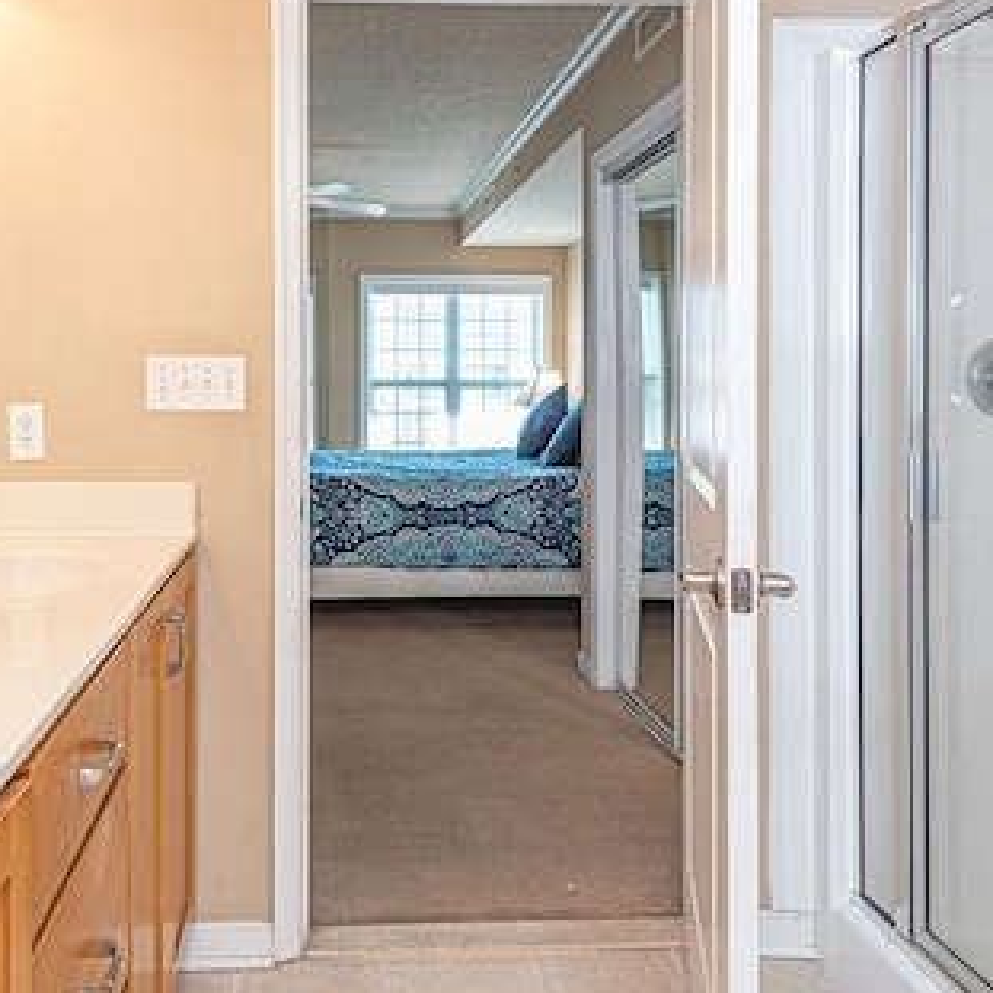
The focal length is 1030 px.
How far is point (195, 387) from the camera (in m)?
2.146
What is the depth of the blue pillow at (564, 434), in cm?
550.8
